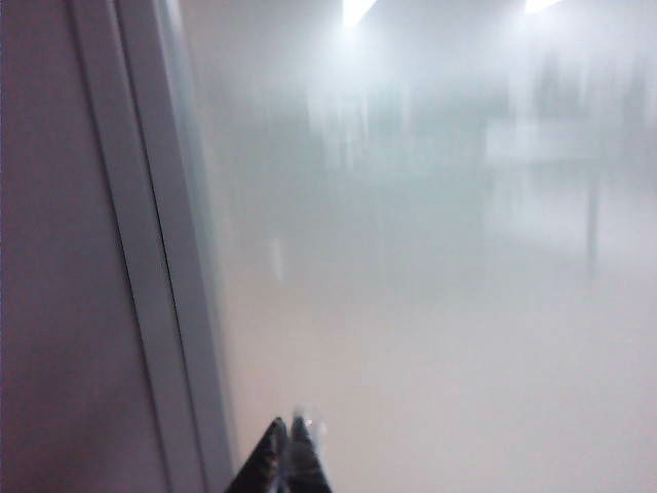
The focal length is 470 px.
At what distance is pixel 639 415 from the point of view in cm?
47.6

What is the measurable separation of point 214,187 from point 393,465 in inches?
11.96

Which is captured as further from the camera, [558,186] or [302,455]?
[558,186]

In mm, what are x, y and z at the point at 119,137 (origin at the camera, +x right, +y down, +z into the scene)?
(-146, -73, 318)

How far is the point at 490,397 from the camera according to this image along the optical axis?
0.446m

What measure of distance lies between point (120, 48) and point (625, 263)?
454 mm

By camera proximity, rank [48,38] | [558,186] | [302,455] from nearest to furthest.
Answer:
[302,455] < [48,38] < [558,186]

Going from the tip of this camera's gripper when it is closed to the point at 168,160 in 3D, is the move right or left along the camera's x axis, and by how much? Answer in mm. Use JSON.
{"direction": "left", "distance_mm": 107}

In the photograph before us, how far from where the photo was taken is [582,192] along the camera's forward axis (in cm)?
42.2

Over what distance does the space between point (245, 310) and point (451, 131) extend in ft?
0.748

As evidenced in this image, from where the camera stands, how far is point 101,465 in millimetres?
369

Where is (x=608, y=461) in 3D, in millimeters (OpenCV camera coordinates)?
(282, 224, 482)

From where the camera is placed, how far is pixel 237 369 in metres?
0.400

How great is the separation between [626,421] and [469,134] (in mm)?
338

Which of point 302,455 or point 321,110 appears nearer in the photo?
point 302,455

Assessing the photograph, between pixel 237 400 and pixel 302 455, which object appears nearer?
pixel 302 455

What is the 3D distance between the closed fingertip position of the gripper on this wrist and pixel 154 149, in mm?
278

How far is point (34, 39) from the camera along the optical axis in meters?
0.298

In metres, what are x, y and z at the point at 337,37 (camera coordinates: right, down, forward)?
(0.002, -0.159, 0.359)

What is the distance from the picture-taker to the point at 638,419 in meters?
0.477

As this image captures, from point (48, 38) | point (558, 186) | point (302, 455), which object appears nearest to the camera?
point (302, 455)

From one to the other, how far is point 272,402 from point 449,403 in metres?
0.165

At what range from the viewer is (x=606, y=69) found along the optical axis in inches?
15.86

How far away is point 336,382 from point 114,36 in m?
0.318

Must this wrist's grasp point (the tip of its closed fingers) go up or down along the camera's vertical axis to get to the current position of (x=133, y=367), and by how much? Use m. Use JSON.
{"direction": "down", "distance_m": 0.057}

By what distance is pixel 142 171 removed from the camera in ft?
1.064

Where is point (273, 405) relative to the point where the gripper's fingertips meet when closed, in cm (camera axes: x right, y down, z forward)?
(-4.5, 10.4, 31.8)
